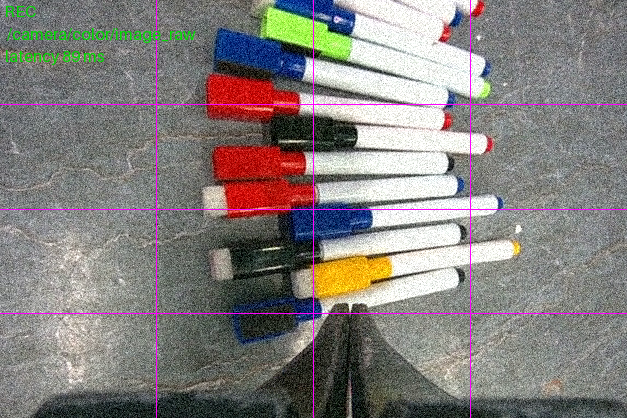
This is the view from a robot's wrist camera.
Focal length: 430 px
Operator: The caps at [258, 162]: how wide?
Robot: My estimate is 1.2 centimetres.
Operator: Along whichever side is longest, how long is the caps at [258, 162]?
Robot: Looks like 3.4 centimetres.
